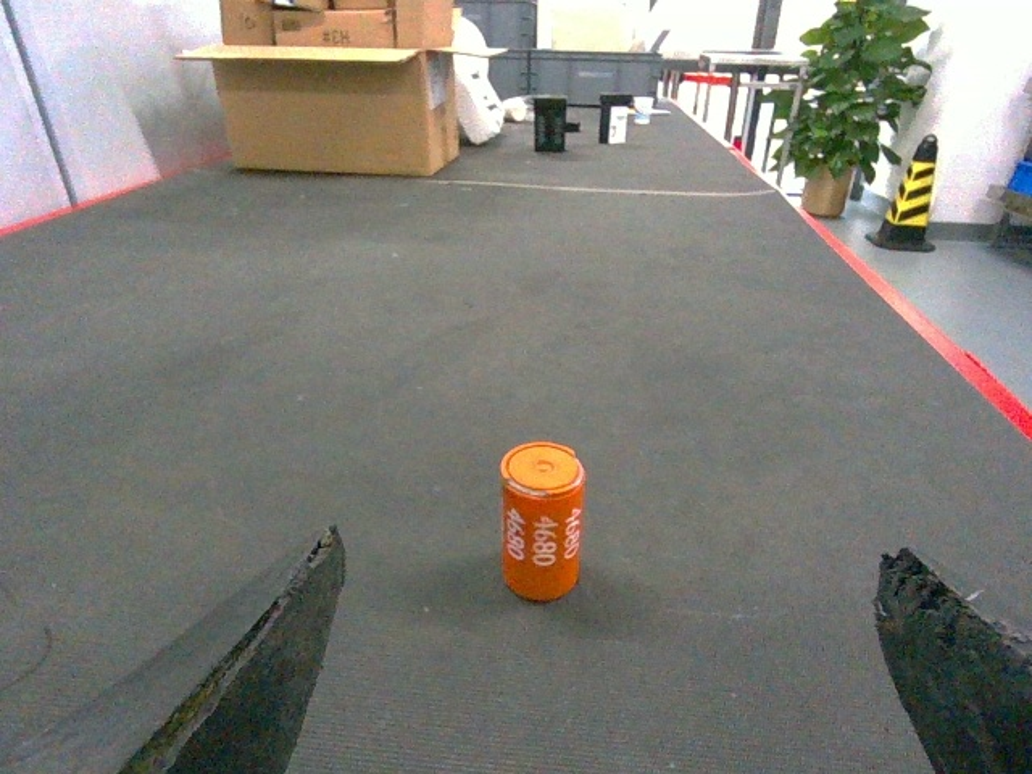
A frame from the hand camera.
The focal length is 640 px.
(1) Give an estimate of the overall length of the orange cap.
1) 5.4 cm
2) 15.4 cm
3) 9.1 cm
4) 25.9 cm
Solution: 3
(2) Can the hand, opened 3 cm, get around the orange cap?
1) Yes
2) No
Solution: 2
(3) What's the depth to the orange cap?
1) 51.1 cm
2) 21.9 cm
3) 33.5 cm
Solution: 3
